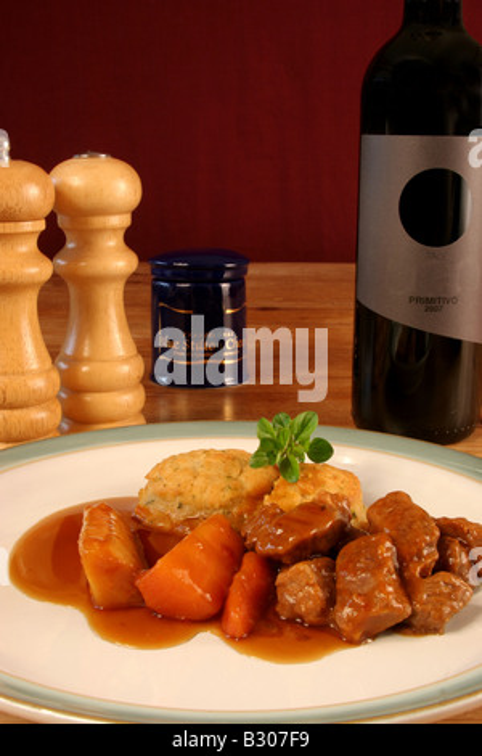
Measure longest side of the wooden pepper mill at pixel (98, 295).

155 millimetres

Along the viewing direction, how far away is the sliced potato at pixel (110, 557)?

615 millimetres

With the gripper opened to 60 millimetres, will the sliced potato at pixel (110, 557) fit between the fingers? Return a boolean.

true

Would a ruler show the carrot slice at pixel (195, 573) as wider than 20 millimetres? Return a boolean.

true

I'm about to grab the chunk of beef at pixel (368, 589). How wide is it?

28 millimetres

